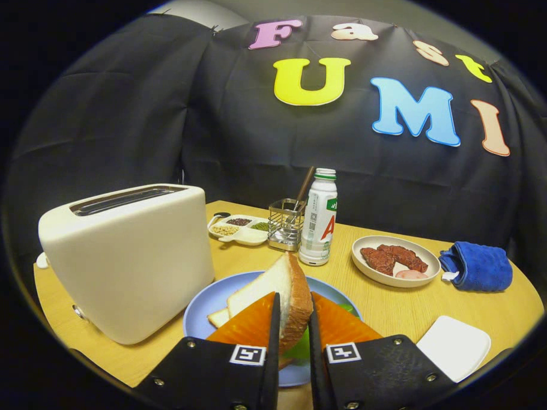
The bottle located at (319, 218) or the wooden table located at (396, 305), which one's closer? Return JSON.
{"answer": "wooden table"}
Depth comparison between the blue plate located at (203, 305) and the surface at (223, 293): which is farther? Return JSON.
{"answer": "surface at (223, 293)"}
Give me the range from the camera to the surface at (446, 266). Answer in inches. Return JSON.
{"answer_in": 11.0}
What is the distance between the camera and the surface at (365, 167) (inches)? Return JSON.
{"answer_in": 23.6}
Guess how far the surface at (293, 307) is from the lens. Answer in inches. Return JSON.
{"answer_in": 3.9}
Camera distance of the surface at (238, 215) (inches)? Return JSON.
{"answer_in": 23.5}
